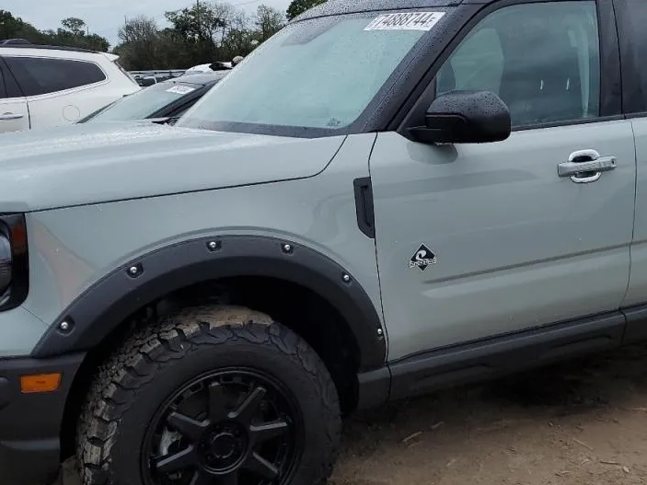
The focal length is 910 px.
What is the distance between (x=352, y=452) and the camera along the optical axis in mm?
3714

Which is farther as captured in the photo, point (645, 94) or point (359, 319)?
point (645, 94)

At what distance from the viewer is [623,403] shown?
413cm

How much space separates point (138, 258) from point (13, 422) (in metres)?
0.57

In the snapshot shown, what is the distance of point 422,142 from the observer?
10.0 feet

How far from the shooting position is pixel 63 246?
259 centimetres

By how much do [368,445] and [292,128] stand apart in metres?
1.40

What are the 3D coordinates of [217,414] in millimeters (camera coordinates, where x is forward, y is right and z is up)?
(2804, -323, -529)

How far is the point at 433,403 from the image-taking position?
4195 mm

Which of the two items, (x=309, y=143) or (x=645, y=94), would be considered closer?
(x=309, y=143)

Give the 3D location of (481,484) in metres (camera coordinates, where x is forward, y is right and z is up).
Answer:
(3.38, 0.59, -0.91)

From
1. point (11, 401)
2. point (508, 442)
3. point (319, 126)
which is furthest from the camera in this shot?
point (508, 442)

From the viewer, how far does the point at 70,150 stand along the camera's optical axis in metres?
2.88

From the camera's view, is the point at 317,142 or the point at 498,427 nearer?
the point at 317,142

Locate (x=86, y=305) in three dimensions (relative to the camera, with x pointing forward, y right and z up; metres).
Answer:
(2.61, -0.67, -0.18)

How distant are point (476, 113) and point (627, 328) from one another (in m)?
1.29

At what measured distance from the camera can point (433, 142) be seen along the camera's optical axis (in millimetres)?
3031

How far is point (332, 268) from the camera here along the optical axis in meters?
2.91

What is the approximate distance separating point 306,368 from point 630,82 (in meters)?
1.79

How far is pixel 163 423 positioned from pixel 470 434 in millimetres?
1562

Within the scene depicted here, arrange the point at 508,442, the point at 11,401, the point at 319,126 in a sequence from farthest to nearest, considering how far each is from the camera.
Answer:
the point at 508,442
the point at 319,126
the point at 11,401

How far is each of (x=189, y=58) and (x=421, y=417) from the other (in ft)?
166

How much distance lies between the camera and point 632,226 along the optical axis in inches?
139
